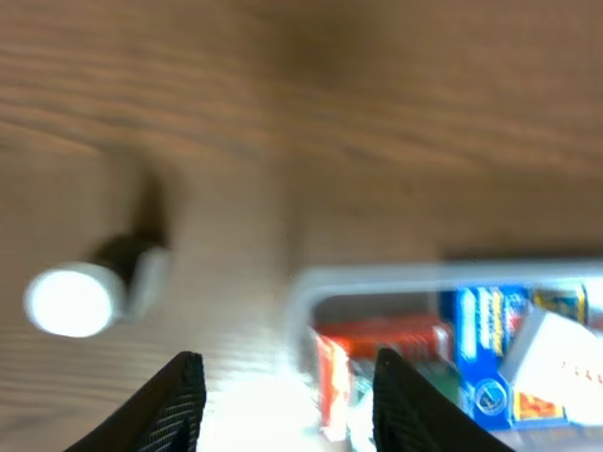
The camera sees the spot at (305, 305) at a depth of 0.292 m.
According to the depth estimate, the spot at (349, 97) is 0.289 m from the camera.
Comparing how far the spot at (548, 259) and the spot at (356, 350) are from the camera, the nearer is the spot at (356, 350).
